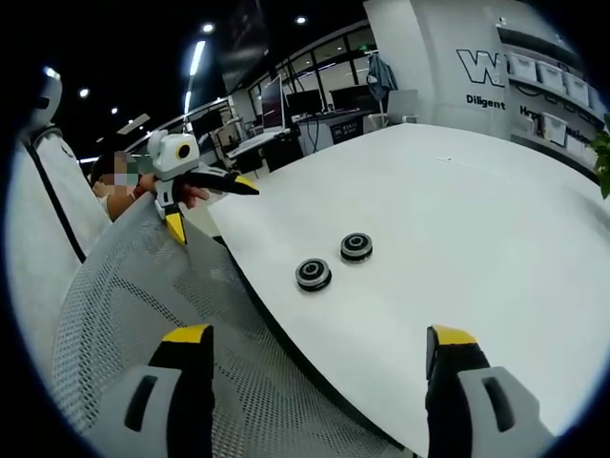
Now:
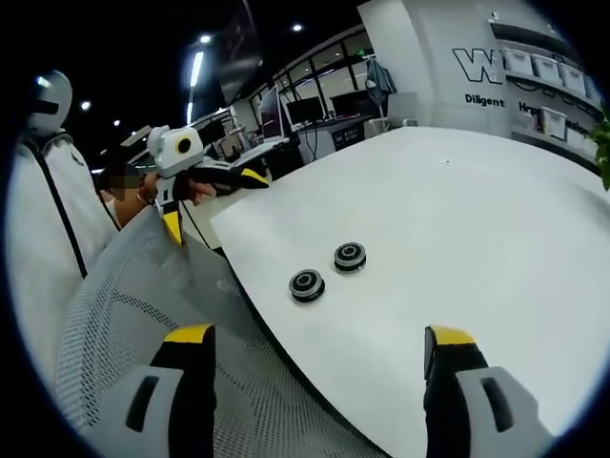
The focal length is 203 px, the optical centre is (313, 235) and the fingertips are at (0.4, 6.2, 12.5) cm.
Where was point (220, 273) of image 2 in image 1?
[219, 261]
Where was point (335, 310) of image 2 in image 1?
[341, 301]
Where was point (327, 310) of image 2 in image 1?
[333, 301]
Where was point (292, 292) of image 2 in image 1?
[298, 280]
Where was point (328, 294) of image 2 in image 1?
[334, 284]
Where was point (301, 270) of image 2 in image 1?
[308, 259]
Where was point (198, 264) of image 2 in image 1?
[197, 254]
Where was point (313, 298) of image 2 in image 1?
[319, 288]
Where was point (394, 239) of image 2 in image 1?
[398, 233]
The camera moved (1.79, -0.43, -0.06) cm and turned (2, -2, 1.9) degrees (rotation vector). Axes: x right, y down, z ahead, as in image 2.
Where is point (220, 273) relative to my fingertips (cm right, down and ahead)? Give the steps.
Match in image 1: (219, 261)
Lens distortion: too large to triangulate
Depth ≈ 32.8 cm
Right of the camera ≈ -16.5 cm
Down from the camera ≈ 6.7 cm
Offset = (right, down, depth) − fingertips = (-16.5, 6.7, 32.8) − (0.4, 6.2, 12.5) = (-16.9, 0.5, 20.3) cm
Between the fingers? no
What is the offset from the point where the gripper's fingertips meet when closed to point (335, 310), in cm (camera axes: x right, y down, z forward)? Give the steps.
Match in image 1: (341, 301)
Lens distortion: small
Corrected for the turn = (341, 301) rotated by (-2, 2, -1.9) degrees = (351, 308)
Parallax in x = 351 − 335 = 16 px
Pixels from centre = 351 − 313 = 38 px
Depth = (focal length × move right − pixels from centre × move ahead) / parallax = (203 × 1.79 − 38 × (-0.06)) / 16 = (363.37 − (-2.28)) / 16 = 365.65 / 16 = 22.9 cm
Right of the camera ≈ 2.7 cm
Down from the camera ≈ 8.9 cm
Offset = (right, down, depth) − fingertips = (2.7, 8.9, 22.9) − (0.4, 6.2, 12.5) = (2.3, 2.7, 10.4) cm
Between the fingers? no
